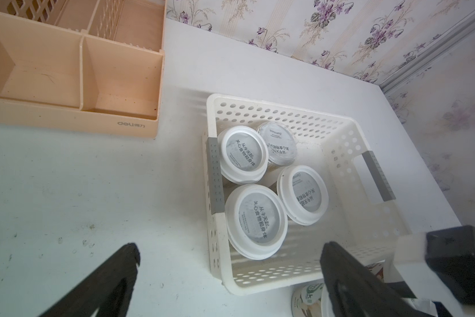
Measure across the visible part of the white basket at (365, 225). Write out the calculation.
Real span ≈ 22.2 cm
Edges: (299, 108), (311, 280)
Apparent span = √((311 − 299)² + (280 − 108)²) = 172 px
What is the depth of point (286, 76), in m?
0.497
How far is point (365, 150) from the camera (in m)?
0.337
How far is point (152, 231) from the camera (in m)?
0.230
